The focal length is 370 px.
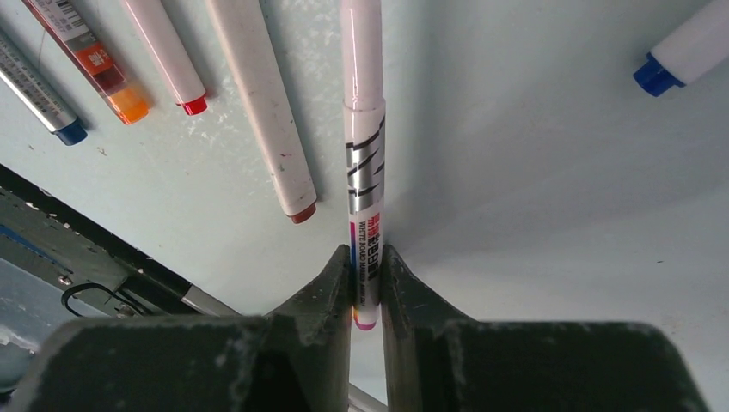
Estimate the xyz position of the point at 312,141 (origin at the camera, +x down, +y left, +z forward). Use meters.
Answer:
(-0.021, 0.018, 0.120)

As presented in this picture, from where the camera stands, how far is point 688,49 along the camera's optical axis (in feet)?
0.228

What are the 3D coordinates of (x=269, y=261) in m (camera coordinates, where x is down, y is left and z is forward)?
(0.027, 0.048, 0.182)

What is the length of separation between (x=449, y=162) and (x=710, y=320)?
4.34 inches

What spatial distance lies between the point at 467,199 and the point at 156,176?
130mm

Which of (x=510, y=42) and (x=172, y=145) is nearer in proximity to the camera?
(x=510, y=42)

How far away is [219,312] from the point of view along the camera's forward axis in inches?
9.59

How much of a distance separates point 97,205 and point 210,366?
0.670 ft

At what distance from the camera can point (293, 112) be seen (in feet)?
0.372

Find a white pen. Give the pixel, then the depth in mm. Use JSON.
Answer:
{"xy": [364, 154], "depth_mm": 93}

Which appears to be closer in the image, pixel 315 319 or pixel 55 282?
pixel 315 319

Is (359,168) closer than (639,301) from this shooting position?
Yes

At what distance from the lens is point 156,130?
0.137 m

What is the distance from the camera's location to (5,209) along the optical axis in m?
0.220

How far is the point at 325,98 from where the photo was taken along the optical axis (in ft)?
0.352

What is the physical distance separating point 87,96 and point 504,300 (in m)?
0.179

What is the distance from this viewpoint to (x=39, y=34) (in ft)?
0.395

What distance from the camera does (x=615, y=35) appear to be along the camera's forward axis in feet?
0.252
